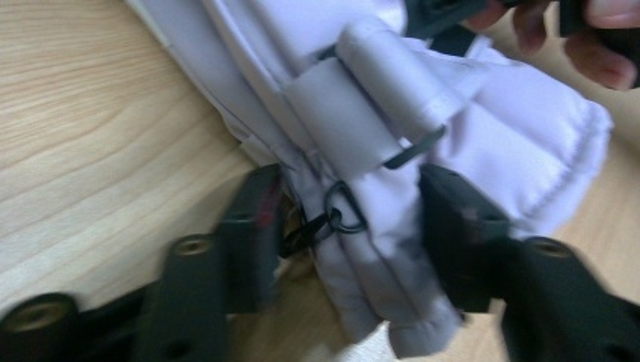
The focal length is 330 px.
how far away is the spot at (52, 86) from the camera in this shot ~10.4 centimetres
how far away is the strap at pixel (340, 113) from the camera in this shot ~8.1 centimetres
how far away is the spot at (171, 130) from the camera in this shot ~11.2 centimetres
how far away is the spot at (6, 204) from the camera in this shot ~8.7 centimetres
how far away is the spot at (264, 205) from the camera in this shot ~7.7 centimetres
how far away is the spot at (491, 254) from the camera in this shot ~6.7 centimetres
